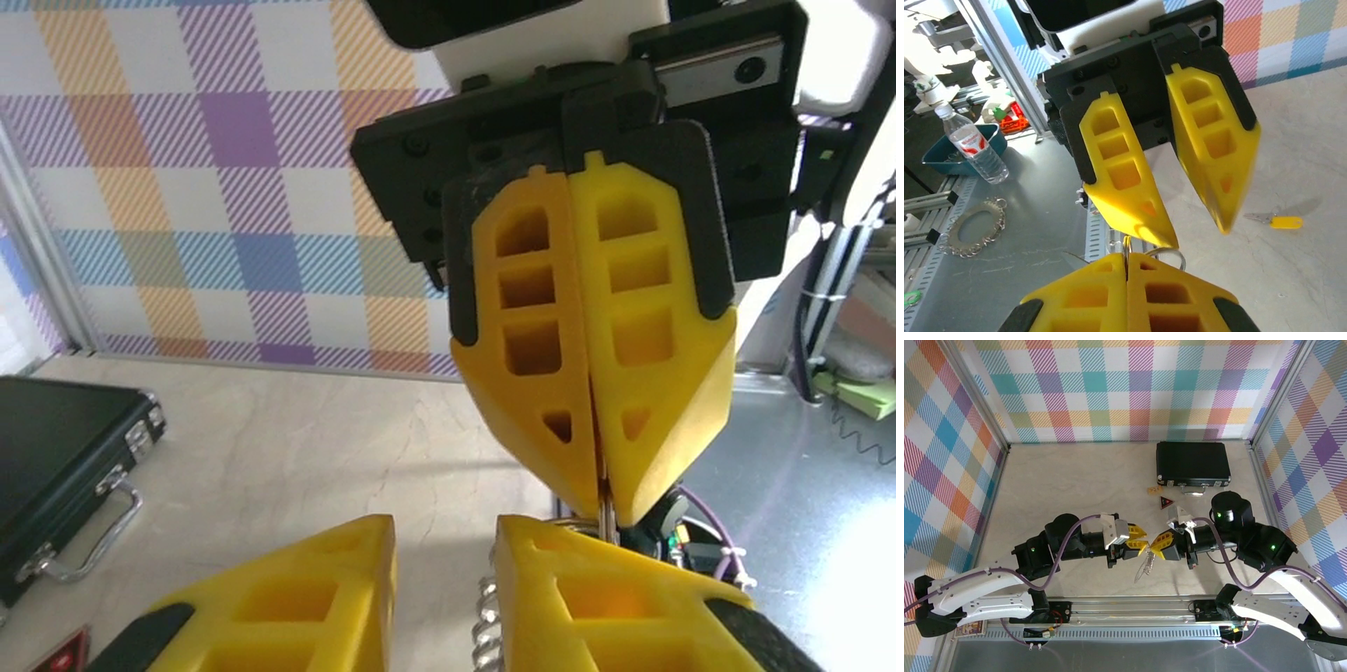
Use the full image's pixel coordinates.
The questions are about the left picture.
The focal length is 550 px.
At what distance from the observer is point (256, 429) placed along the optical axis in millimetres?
645

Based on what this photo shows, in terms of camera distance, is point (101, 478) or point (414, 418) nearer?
point (101, 478)

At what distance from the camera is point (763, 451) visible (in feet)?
1.916

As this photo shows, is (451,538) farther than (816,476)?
No

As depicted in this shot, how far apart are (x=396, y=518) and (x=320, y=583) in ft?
1.573

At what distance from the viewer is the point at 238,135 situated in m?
0.667

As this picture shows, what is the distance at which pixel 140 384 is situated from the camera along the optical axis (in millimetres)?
727

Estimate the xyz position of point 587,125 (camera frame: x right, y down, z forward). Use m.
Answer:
(0.029, -0.042, 0.108)

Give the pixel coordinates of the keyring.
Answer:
(484, 638)

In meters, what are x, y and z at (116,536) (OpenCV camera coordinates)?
(-0.307, 0.188, 0.515)

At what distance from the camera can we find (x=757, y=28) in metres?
0.114

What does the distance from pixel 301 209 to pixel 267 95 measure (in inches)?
5.45

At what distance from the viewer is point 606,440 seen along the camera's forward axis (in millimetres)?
91

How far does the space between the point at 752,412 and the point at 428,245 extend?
619mm

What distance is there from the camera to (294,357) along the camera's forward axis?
0.838m

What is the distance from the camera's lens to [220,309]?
813 mm

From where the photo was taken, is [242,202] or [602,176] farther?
[242,202]

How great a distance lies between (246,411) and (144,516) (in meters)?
0.169
